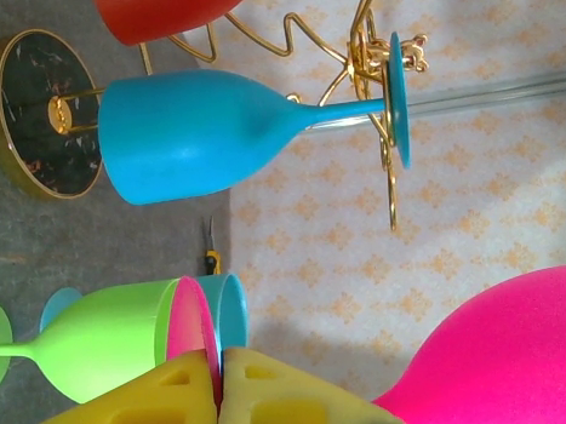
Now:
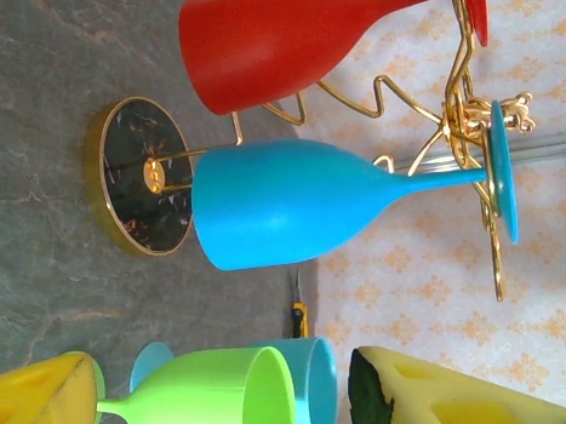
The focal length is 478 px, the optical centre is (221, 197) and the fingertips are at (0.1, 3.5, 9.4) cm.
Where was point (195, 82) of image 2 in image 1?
[100, 6]
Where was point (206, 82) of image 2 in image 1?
[112, 7]
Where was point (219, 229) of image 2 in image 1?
[128, 160]
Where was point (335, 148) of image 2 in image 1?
[241, 78]
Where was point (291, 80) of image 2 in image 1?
[200, 10]
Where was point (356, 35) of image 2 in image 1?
out of view
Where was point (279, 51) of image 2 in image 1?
out of view
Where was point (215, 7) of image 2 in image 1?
out of view
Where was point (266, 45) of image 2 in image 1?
out of view
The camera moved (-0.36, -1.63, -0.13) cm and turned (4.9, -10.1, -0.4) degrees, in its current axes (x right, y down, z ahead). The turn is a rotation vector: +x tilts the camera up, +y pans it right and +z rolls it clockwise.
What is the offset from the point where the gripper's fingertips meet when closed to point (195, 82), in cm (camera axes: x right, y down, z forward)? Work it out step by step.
In image 1: (100, 6)
Lens distortion: small
Corrected for the turn = (100, 6) rotated by (-4.9, 10.1, 0.4) degrees = (190, 56)
Disparity in y = 56 - 82 = -26 px
Pixels from centre = 56 - 197 = -141 px
Depth = (focal length * move down - pixels from centre * move ahead) / disparity = (478 * (-1.63) - (-141) * (-0.13)) / (-26) = (-779.14 - 18.33) / (-26) = -797.47 / (-26) = 30.7 cm
Right of the camera = (x - centre x) * depth / focal length = (195 - 221) * 30.7 / 478 = -1.7 cm
Down from the camera = (y - centre y) * depth / focal length = (82 - 197) * 30.7 / 478 = -7.4 cm
From the fingertips = (right, down, depth) - fingertips = (-1.7, -7.4, 30.7) - (0.1, 3.5, 9.4) = (-1.8, -10.9, 21.3) cm
Is that point where the fingertips would close? no
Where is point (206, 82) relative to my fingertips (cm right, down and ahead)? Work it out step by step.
In image 1: (112, 7)
Lens distortion: small
Corrected for the turn = (112, 7) rotated by (-4.9, 10.1, 0.4) degrees = (201, 56)
Disparity in y = 56 - 82 = -26 px
Pixels from centre = 56 - 197 = -141 px
Depth = (focal length * move down - pixels from centre * move ahead) / disparity = (478 * (-1.63) - (-141) * (-0.13)) / (-26) = (-779.14 - 18.33) / (-26) = -797.47 / (-26) = 30.7 cm
Right of the camera = (x - centre x) * depth / focal length = (206 - 221) * 30.7 / 478 = -1.0 cm
Down from the camera = (y - centre y) * depth / focal length = (82 - 197) * 30.7 / 478 = -7.4 cm
From the fingertips = (right, down, depth) - fingertips = (-1.0, -7.4, 30.7) - (0.1, 3.5, 9.4) = (-1.1, -10.9, 21.3) cm
Is that point where the fingertips would close? no
